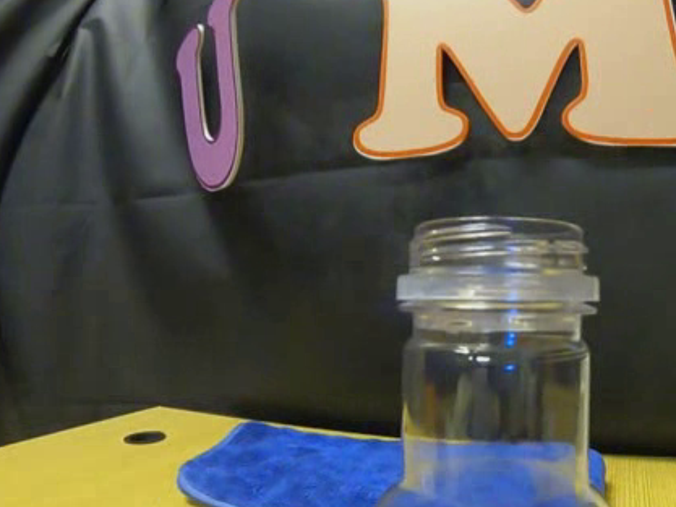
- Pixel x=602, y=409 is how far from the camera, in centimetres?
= 44.3
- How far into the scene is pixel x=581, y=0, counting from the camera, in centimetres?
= 46.4
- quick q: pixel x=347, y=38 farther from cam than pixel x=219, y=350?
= no
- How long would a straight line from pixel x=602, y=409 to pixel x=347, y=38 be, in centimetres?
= 58.6
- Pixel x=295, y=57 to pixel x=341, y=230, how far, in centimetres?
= 29.0
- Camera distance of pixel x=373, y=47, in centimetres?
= 59.7
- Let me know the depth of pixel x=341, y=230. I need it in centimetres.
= 60.8
